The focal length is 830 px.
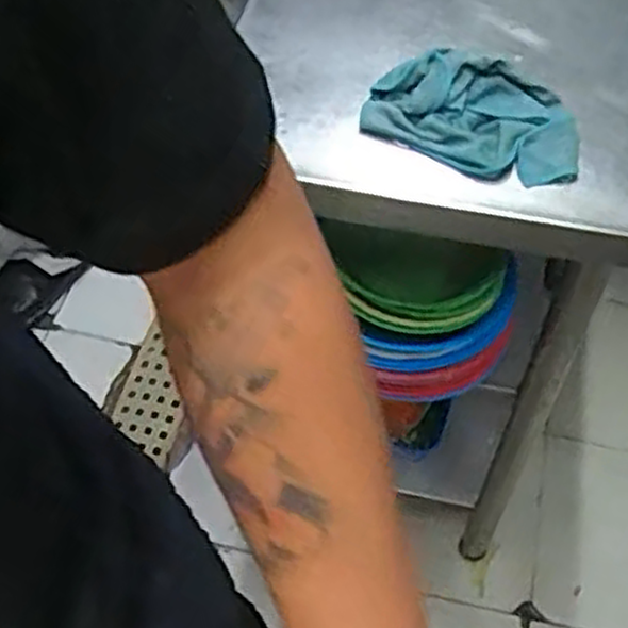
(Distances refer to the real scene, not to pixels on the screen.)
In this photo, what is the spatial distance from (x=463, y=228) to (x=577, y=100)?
0.527ft

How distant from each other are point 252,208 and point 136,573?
371 millimetres

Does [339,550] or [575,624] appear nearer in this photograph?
[339,550]

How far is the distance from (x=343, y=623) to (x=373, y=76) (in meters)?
0.443

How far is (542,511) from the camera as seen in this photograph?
136.5 centimetres

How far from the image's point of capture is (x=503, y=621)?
126.5cm

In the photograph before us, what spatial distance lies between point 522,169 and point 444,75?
95 millimetres

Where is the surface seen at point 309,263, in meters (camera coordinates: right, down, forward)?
(-0.002, -0.020, 0.333)

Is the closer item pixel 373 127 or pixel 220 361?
pixel 220 361

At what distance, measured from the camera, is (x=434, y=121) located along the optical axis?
2.032 ft

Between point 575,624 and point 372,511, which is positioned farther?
point 575,624

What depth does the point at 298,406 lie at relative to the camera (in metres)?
0.335

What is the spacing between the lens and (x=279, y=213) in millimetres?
323

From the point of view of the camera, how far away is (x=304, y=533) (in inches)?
13.42

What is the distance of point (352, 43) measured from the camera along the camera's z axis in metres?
0.688

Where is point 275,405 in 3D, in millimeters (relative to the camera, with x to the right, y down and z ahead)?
(-15, 35, 333)

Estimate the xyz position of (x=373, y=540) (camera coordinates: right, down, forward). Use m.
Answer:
(0.024, 0.091, 0.346)

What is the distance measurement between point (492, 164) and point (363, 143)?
10.1 centimetres

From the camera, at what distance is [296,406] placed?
1.098 ft

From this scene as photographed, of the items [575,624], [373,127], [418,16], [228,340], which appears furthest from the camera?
[575,624]

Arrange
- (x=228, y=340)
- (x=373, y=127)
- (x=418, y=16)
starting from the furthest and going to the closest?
(x=418, y=16)
(x=373, y=127)
(x=228, y=340)

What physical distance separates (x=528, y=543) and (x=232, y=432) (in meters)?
1.109

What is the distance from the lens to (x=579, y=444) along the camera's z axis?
142.3 centimetres
